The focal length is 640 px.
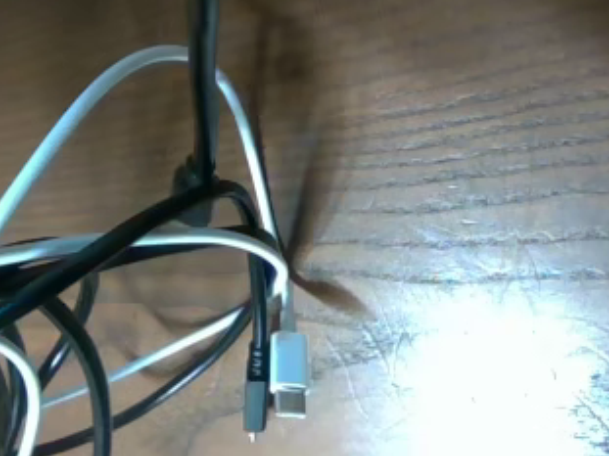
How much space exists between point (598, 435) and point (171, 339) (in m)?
0.133

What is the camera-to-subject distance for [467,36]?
0.152m

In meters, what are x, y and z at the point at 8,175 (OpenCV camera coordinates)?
(-0.109, -0.020, 0.233)

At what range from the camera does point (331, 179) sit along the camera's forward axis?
0.178 meters

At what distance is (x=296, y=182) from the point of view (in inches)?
7.20

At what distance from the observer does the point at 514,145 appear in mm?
155

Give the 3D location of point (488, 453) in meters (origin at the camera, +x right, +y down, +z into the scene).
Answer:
(0.051, 0.062, 0.180)

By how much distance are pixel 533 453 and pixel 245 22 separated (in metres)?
0.142

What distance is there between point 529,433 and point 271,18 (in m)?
0.133

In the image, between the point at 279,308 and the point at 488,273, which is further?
the point at 279,308

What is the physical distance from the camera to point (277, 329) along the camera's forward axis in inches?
7.65

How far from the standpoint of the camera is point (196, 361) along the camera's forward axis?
216 millimetres

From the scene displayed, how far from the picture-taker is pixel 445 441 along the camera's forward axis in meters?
0.185

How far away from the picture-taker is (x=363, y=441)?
197mm

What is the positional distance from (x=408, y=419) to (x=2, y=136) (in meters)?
0.171

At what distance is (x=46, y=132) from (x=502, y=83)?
0.505 feet

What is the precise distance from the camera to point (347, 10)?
6.43 inches

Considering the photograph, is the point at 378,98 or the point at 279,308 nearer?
the point at 378,98

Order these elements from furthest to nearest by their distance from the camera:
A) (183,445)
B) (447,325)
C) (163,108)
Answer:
(183,445) → (163,108) → (447,325)

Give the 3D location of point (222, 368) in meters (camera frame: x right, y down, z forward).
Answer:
(-0.027, 0.046, 0.213)

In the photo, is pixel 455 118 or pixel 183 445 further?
pixel 183 445

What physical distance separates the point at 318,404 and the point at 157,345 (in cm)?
6.1

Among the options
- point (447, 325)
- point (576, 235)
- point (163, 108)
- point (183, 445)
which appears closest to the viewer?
point (576, 235)
